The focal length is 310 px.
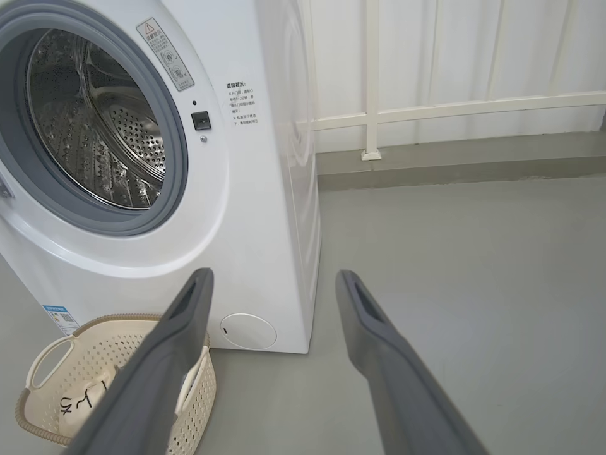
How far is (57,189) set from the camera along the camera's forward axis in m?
0.484

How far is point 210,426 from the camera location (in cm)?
49.9

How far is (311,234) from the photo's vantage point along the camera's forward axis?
65.6cm

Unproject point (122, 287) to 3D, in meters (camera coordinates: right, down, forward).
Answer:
(-0.329, 0.109, 0.534)

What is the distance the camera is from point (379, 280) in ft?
2.476

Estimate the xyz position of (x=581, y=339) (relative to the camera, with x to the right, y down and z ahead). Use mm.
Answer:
(477, 193, 577)

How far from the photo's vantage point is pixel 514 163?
1.059 m

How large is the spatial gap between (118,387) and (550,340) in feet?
2.358

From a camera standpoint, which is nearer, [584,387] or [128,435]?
[128,435]

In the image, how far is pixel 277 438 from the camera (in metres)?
0.480

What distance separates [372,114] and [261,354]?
873mm

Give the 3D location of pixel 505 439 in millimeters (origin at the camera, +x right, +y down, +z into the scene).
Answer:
(281, 295, 457)

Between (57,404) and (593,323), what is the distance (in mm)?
943

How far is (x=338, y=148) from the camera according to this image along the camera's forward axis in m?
1.246

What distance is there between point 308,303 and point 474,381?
29.1 centimetres

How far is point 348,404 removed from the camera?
51.7cm

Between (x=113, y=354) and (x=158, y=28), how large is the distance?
57.4 cm

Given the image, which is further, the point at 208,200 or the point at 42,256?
the point at 42,256

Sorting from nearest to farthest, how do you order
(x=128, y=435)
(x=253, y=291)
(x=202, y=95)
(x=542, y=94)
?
1. (x=128, y=435)
2. (x=202, y=95)
3. (x=253, y=291)
4. (x=542, y=94)

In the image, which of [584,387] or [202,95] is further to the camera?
[584,387]

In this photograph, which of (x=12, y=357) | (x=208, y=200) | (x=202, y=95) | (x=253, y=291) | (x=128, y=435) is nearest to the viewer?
(x=128, y=435)

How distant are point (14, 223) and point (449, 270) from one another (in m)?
0.890

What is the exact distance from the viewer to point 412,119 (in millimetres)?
1117
